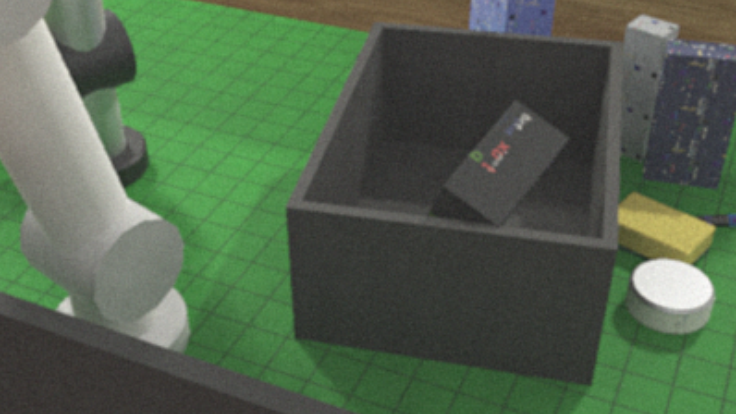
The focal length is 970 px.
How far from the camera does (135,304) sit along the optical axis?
911 millimetres

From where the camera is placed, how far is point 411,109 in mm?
1272

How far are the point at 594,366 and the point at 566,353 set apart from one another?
0.029 meters

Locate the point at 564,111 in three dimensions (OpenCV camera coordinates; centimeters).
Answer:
(24.4, -11.9, 122.7)

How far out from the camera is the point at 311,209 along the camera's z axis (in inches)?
35.62

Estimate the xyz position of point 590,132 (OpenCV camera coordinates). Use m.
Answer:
(0.278, -0.094, 1.236)

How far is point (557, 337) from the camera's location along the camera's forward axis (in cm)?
93.0

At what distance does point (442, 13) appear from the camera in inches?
65.28

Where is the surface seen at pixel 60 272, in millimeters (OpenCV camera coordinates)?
(-286, 61, 890)

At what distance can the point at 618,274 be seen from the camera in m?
1.091

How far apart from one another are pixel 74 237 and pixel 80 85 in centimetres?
33.2

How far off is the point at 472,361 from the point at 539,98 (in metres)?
0.397

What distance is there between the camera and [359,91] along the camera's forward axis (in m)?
1.121

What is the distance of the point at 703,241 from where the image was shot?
1092 mm

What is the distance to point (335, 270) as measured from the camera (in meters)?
0.942
